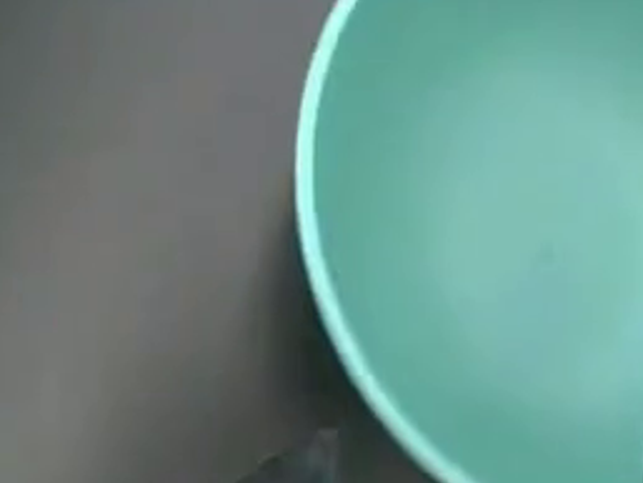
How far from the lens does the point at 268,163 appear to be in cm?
22.6

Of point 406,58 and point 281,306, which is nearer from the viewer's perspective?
point 406,58

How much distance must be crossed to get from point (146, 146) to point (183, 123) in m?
0.012

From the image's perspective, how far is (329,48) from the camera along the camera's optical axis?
0.155 metres

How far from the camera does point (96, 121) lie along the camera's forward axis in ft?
0.735

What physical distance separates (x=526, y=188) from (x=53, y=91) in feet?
0.411

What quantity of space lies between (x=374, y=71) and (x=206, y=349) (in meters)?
0.085

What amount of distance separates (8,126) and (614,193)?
15.8 centimetres

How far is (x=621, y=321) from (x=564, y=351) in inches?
0.73

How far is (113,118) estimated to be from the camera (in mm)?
224

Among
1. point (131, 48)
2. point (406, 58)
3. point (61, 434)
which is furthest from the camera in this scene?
point (131, 48)

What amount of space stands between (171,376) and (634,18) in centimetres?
14.8

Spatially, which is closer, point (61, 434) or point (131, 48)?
point (61, 434)

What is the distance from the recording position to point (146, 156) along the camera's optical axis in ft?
0.732

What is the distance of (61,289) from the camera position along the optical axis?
214mm

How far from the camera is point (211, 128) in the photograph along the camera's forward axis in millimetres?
226

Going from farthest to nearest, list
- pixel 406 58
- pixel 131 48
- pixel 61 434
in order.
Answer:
1. pixel 131 48
2. pixel 61 434
3. pixel 406 58

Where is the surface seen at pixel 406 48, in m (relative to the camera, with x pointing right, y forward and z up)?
(0.019, 0.180, 0.041)

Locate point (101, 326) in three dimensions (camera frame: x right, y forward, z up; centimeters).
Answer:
(-5.5, 21.3, -2.2)

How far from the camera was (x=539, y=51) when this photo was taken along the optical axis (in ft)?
0.664

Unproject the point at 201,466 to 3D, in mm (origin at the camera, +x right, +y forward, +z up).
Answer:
(-30, 208, -58)

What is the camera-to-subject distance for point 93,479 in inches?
8.05

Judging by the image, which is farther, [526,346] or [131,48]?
[131,48]
